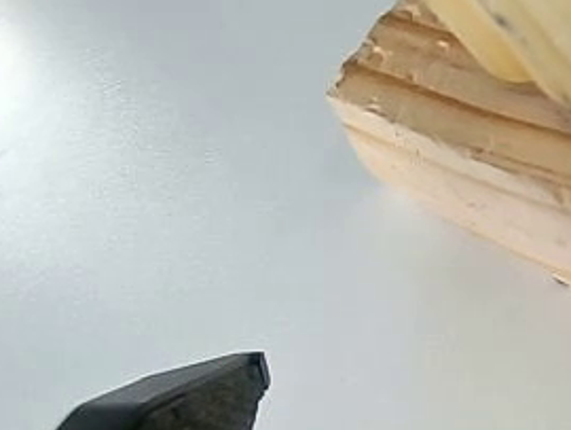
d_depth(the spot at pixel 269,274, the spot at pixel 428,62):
2.7 centimetres
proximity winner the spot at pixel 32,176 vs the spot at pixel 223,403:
the spot at pixel 223,403
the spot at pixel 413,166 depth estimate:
12.7 centimetres
